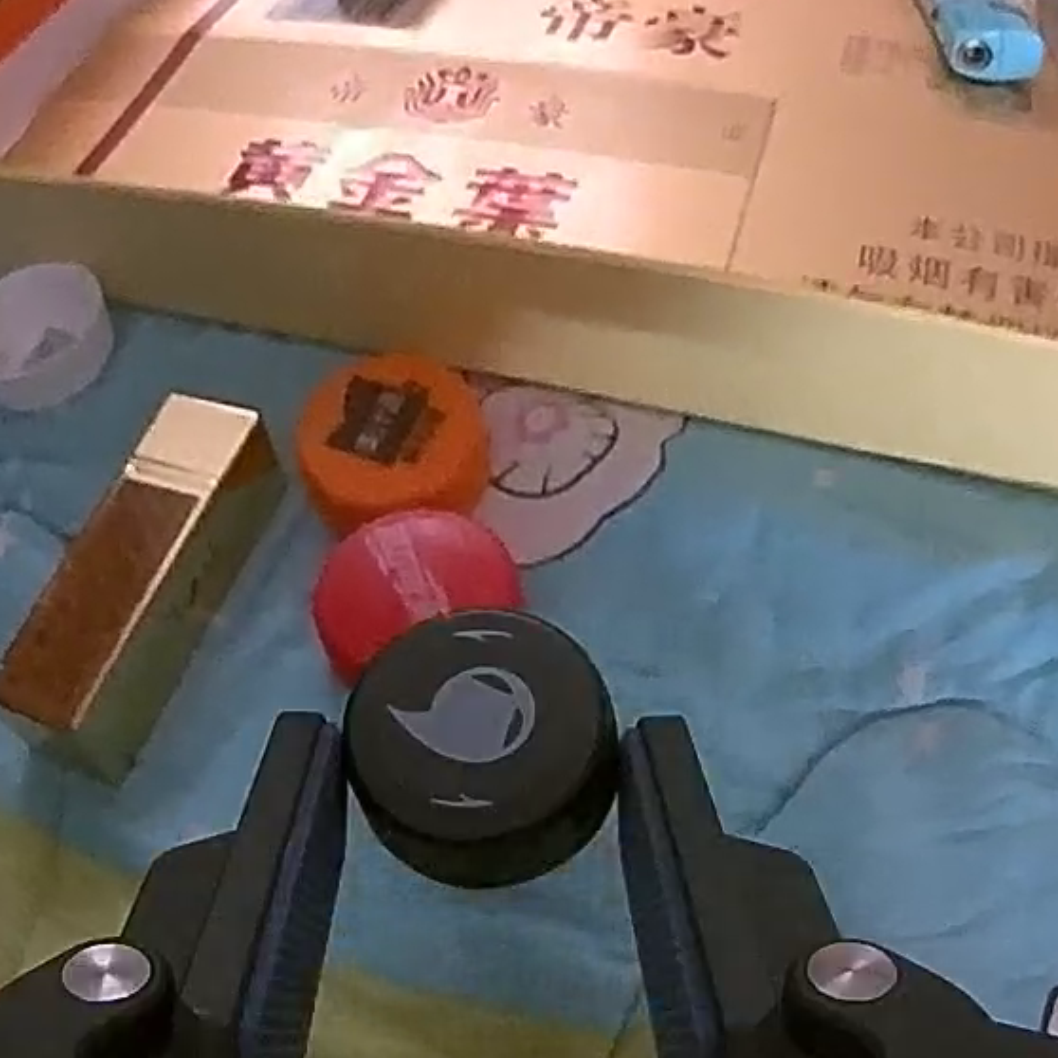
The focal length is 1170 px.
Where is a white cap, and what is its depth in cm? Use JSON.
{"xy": [33, 340], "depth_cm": 21.4}
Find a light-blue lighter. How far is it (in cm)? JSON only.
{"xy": [981, 23], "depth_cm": 23.4}
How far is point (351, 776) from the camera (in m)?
0.121
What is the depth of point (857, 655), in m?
0.160
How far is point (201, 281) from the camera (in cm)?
21.1
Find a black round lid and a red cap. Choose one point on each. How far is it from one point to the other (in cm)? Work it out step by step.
Black round lid: at (486, 725), depth ≈ 12.1 cm
Red cap: at (421, 564), depth ≈ 16.5 cm
Gap in the image plane ≈ 1.6 cm
Depth gap = 16.5 − 12.1 = 4.4 cm
Distance = √(gap in the image plane² + depth gap²) = √(1.6² + 4.4²) = 4.7 cm
